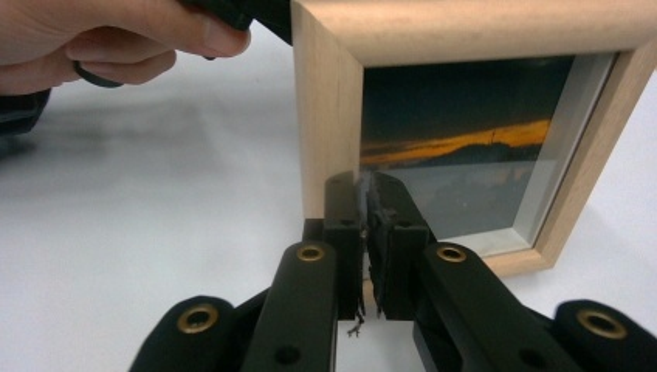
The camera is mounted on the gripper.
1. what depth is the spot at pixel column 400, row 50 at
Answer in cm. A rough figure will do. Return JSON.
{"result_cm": 10}
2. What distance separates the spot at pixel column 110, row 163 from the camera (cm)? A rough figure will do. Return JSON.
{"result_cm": 19}
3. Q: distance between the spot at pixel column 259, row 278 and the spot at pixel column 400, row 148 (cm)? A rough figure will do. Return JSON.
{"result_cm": 10}
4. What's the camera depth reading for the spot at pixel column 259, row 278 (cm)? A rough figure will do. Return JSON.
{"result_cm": 16}
